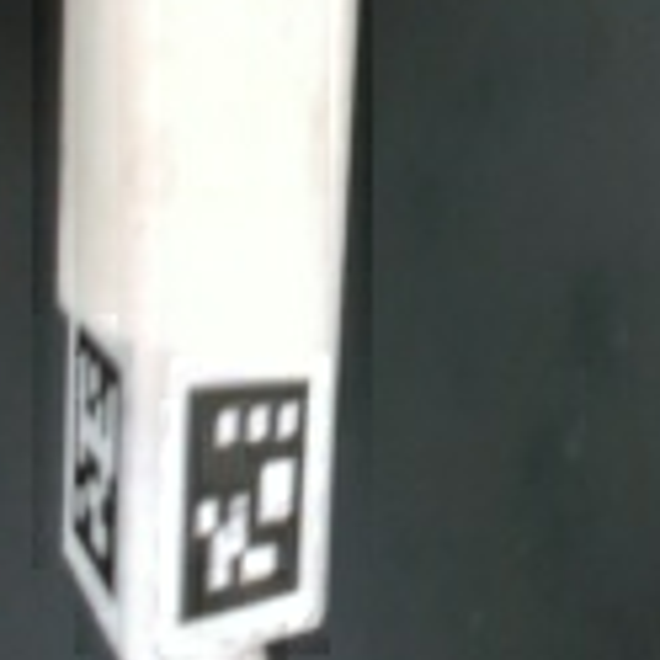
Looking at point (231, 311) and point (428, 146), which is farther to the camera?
point (428, 146)

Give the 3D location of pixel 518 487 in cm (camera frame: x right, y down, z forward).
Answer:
(3.7, 1.7, 16.1)

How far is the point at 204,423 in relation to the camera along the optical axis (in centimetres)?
12.0

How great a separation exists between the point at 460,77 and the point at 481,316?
0.084 ft

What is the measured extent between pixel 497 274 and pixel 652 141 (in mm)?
33

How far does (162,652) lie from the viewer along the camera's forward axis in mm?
121

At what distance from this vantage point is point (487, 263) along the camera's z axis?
157 millimetres

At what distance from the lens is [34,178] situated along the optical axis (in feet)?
0.51

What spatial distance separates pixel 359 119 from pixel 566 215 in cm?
4.1

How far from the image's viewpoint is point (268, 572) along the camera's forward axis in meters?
0.13

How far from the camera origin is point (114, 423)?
0.12 m

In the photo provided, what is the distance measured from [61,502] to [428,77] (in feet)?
0.27

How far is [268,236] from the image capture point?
12.0cm

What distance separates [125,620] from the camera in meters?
0.12

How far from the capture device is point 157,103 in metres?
0.12

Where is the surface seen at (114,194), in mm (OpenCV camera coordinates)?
(-29, -10, 118)

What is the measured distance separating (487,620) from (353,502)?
30 millimetres

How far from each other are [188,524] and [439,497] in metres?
0.06

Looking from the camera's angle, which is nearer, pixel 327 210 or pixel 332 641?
pixel 327 210

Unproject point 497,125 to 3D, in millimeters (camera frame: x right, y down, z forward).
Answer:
(31, -21, 154)

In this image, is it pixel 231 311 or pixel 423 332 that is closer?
pixel 231 311
